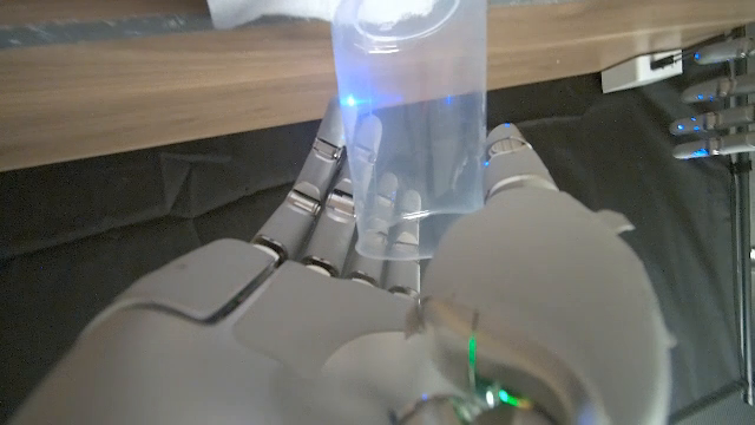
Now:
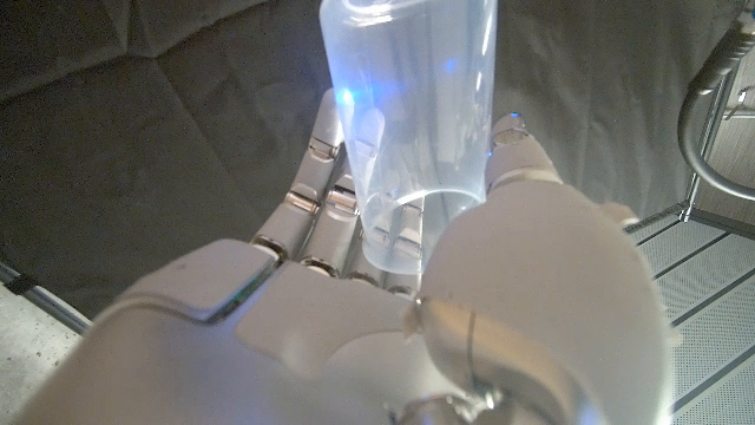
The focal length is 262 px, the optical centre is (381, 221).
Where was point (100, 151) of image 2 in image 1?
[107, 300]
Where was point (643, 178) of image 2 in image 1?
[684, 350]
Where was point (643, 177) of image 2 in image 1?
[684, 349]
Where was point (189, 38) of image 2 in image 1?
[228, 204]
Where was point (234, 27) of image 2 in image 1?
[271, 197]
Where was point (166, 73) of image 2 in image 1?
[198, 232]
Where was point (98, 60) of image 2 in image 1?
[140, 220]
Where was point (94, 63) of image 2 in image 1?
[136, 221]
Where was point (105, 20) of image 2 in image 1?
[159, 189]
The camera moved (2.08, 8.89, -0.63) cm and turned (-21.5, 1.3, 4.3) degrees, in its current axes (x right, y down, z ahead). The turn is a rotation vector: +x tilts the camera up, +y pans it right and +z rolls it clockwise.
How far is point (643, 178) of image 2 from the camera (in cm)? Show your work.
Same point in image 1: (684, 350)
Lens distortion: small, but non-square pixels can throw off triangulation
Depth: about 73.6 cm
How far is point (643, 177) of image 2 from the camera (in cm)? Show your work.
Same point in image 1: (684, 349)
Lens distortion: small, but non-square pixels can throw off triangulation
Depth: about 73.4 cm
